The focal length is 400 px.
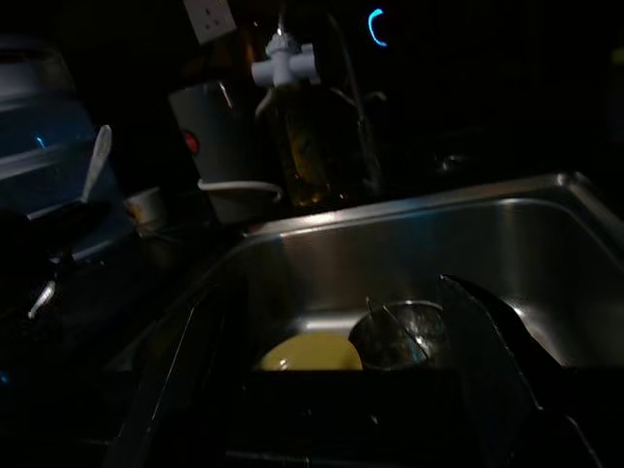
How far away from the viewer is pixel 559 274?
0.472 meters

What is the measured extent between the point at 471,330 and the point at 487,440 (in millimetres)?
22

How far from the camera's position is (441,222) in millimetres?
572

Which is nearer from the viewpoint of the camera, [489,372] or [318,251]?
[489,372]

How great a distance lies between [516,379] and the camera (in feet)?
0.232

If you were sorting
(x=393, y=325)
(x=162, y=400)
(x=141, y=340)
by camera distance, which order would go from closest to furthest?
(x=162, y=400), (x=141, y=340), (x=393, y=325)

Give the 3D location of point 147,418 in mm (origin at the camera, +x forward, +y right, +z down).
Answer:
(64, -26, 31)

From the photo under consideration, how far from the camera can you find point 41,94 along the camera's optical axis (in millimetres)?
709

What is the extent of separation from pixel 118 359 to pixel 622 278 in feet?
1.615

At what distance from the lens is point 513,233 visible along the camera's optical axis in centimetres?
53.0

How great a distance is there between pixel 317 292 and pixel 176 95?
1.290ft

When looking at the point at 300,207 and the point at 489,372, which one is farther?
the point at 300,207

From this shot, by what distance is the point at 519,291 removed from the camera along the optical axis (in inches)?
21.58

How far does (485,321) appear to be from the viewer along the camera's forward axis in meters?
0.084

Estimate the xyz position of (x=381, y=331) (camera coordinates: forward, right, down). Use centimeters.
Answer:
(58.9, 10.4, 15.7)

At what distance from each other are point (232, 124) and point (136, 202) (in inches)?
11.74

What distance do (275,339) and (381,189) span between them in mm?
305

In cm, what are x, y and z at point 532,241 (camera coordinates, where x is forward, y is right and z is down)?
(51.1, 28.6, 1.9)

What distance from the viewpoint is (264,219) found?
693 mm

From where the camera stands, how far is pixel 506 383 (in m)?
0.074

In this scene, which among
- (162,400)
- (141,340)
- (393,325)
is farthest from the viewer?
(393,325)

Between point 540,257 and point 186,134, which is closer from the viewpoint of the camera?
point 540,257

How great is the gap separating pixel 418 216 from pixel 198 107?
1.248ft
